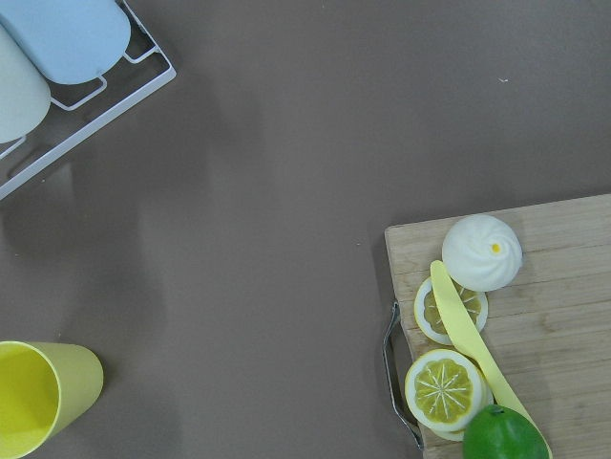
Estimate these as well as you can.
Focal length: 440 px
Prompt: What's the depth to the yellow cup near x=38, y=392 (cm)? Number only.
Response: 36.7

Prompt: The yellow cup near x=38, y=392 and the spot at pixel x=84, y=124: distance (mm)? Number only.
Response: 235

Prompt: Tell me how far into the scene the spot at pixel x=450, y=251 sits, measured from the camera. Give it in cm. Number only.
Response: 33.9

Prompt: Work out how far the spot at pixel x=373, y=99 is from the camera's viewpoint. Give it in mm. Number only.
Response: 403

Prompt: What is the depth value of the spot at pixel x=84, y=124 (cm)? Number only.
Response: 40.6

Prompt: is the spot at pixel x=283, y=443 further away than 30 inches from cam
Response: No.

